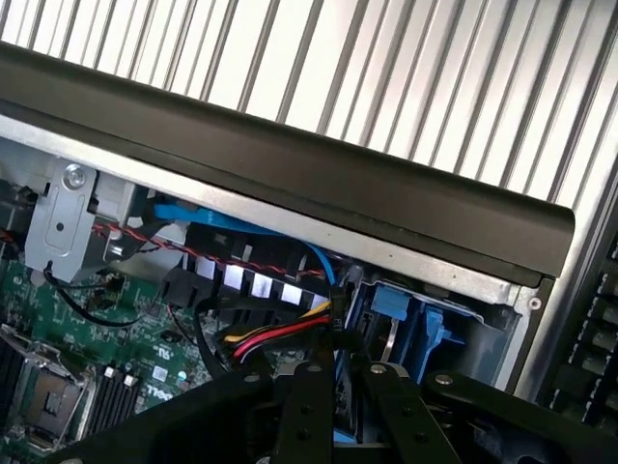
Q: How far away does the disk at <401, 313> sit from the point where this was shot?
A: 175 mm.
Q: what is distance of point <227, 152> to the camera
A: 177 mm.
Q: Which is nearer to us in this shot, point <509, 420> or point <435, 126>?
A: Point <509, 420>.
